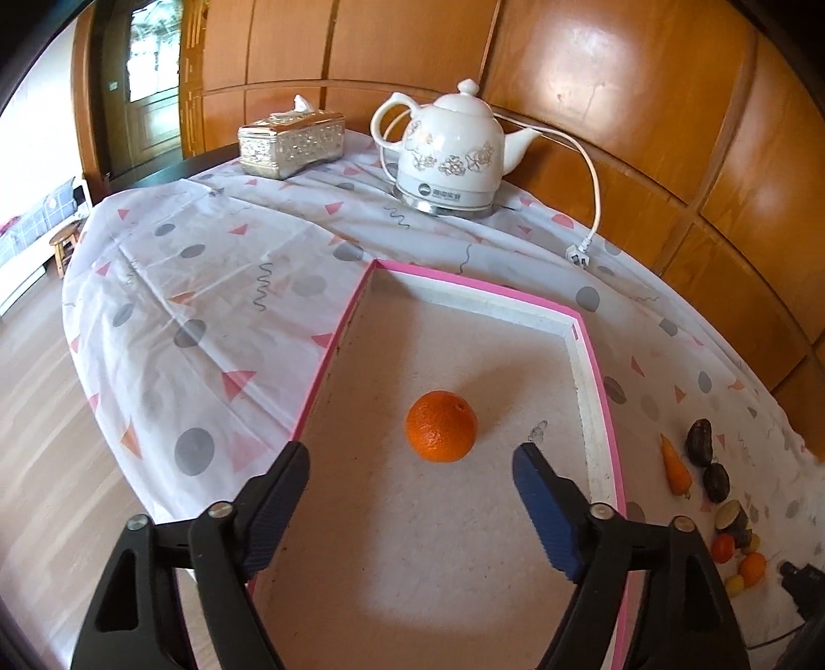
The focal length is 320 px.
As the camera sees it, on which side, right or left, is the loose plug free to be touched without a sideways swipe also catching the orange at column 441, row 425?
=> right
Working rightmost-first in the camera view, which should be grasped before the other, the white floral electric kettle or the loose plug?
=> the loose plug
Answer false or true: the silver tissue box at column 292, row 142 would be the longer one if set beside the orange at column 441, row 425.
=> true
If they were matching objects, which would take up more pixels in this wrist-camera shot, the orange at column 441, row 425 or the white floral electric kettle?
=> the orange
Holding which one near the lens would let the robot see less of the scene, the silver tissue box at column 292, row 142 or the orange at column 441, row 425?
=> the silver tissue box
